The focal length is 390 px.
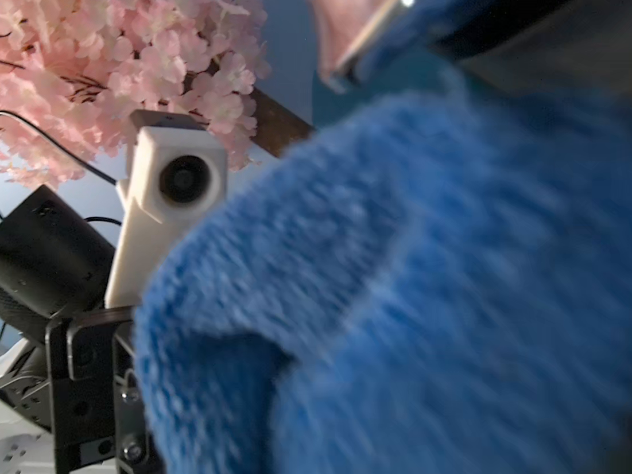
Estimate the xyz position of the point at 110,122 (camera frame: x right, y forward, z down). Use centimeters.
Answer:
(-20.9, 36.9, -10.8)

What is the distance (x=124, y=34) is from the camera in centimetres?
35.5

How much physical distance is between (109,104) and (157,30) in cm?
8.0

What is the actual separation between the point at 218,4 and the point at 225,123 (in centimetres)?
10.2

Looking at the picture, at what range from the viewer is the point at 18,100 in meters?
0.34

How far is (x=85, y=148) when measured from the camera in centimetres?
38.1

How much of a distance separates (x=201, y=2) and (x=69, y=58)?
0.446 feet

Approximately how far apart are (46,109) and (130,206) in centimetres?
29.4

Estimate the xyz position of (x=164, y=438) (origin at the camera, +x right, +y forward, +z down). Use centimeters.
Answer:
(-2.7, 6.4, 3.3)

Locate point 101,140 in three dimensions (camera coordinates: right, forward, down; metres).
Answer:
(-0.222, 0.375, -0.094)

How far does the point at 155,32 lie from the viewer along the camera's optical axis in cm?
35.4

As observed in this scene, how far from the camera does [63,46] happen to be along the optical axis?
340mm

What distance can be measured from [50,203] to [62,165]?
0.26 metres

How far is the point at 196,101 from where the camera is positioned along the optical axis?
0.38 metres

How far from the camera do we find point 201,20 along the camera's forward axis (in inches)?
14.72

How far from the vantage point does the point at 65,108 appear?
1.138ft

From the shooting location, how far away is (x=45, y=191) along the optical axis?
7.31 inches
